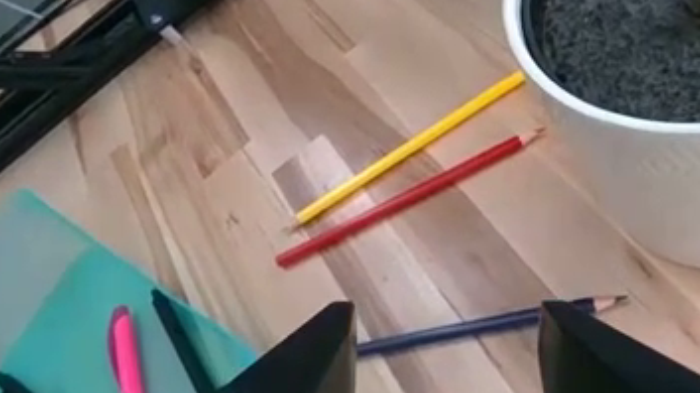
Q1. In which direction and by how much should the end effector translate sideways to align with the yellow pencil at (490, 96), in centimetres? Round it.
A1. Should be 5 cm right.

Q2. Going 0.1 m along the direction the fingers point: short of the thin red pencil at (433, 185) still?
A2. yes

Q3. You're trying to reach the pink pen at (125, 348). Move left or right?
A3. Hmm, left.

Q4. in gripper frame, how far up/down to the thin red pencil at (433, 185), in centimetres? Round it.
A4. Move the gripper 6 cm down.

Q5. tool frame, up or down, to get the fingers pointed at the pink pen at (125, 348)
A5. You'd move down.

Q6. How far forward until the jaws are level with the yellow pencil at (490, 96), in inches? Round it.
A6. 11 in more.

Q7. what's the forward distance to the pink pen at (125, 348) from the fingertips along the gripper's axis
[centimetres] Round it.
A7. Approx. 24 cm.

